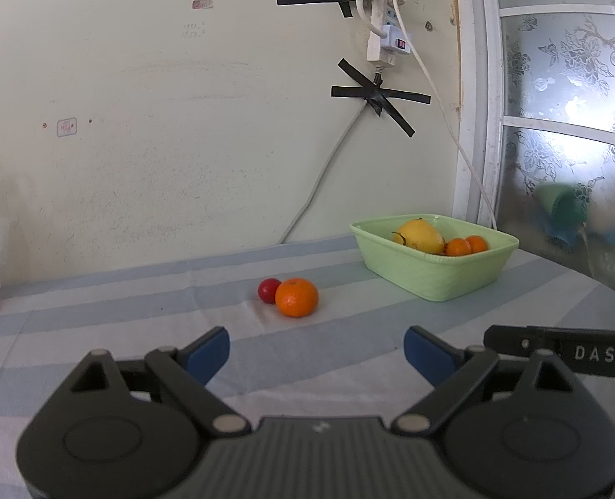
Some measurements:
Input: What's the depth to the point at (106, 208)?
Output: About 37.2 centimetres
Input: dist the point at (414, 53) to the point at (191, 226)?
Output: About 42.9 centimetres
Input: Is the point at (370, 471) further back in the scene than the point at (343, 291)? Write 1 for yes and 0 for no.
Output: 0
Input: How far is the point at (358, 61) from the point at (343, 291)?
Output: About 40.1 centimetres
